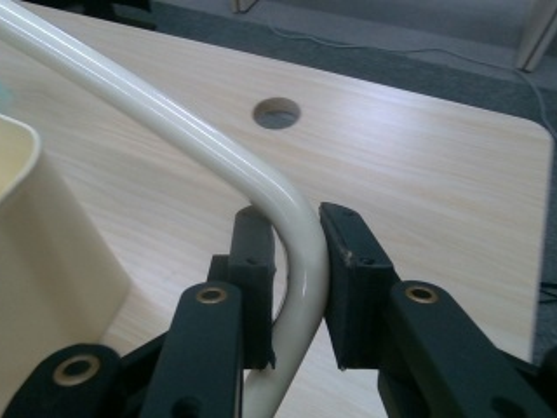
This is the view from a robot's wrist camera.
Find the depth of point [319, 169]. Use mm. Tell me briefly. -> The distance from the camera to point [319, 169] is 347 millimetres.
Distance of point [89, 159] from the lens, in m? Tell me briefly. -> Point [89, 159] is at a depth of 0.362 metres.
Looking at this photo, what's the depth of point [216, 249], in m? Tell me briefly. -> The camera is separated from point [216, 249] by 0.301 metres.
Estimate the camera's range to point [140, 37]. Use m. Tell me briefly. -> From the viewpoint of this photo, point [140, 37] is 0.487 metres away.
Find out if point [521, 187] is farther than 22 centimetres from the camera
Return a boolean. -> true
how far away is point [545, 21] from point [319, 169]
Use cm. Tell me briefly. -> The distance from point [319, 169] to point [545, 21] is 147.0 centimetres.
